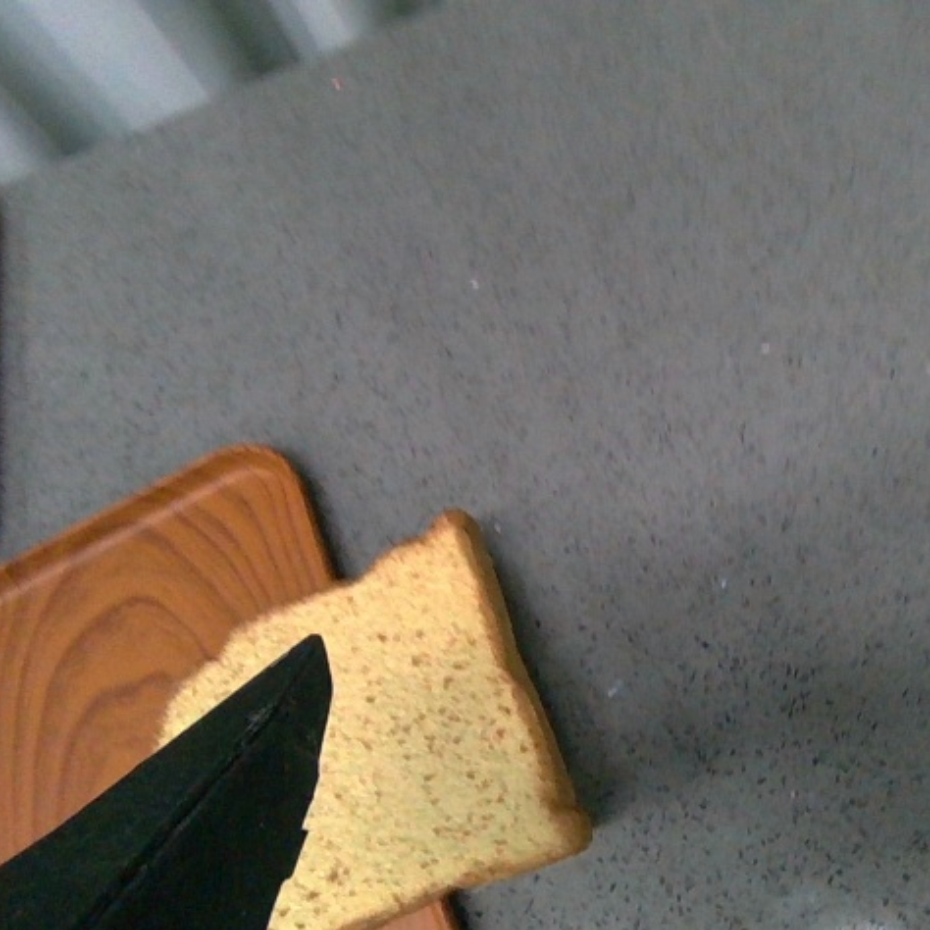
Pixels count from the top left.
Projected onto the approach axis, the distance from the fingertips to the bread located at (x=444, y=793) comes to 82 millimetres.
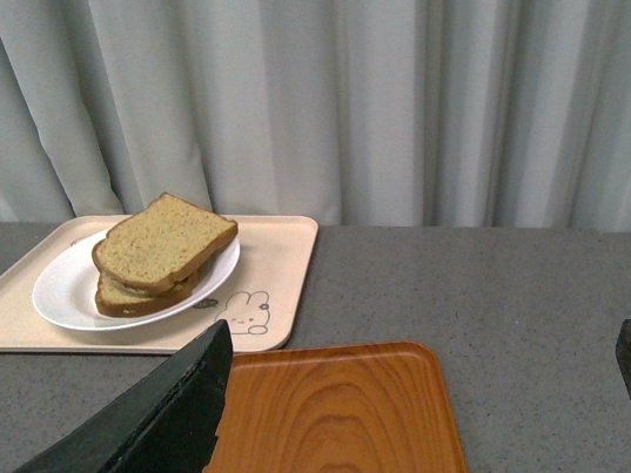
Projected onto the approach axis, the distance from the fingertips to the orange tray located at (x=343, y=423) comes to 189 millimetres.
